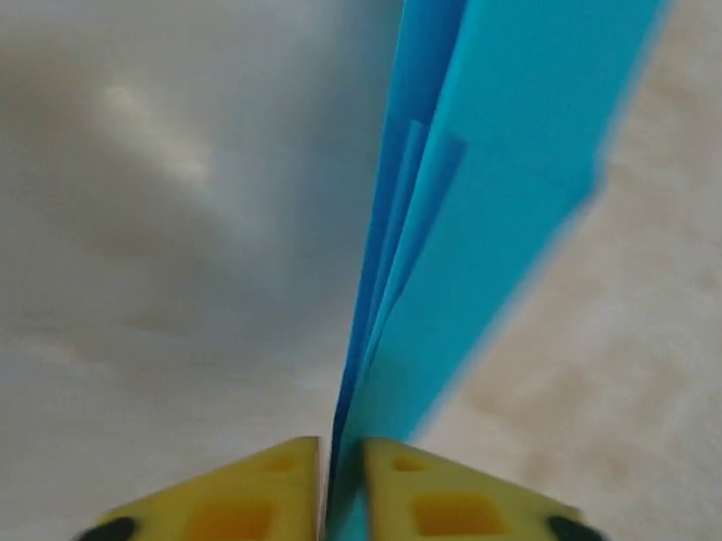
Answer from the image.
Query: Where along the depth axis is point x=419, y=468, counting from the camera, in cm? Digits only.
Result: 7.9
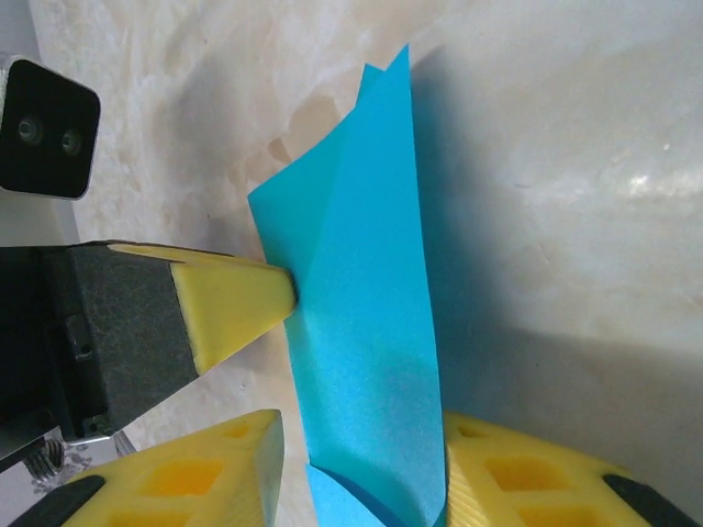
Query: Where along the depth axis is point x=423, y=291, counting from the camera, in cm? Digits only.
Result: 9.4
